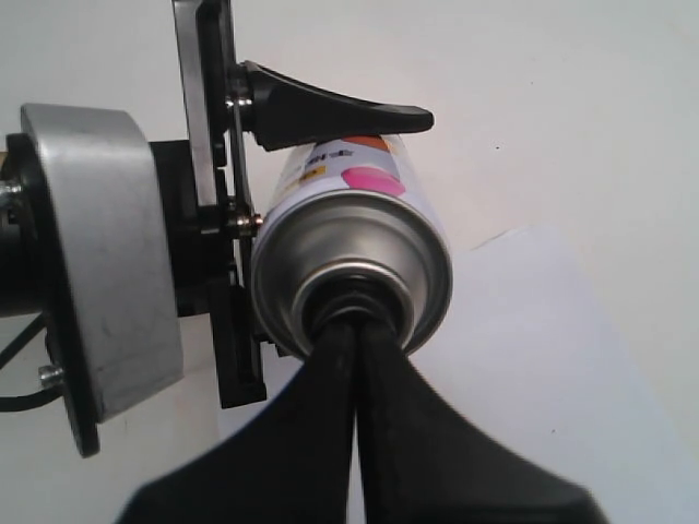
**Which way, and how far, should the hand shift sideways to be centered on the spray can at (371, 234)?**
0.5 cm right

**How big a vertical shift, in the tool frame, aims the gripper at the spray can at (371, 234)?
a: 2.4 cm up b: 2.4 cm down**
a: 2.4 cm up

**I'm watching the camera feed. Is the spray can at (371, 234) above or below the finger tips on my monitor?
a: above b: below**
a: above

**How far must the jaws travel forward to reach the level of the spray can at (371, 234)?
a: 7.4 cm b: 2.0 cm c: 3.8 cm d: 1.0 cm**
c: 3.8 cm

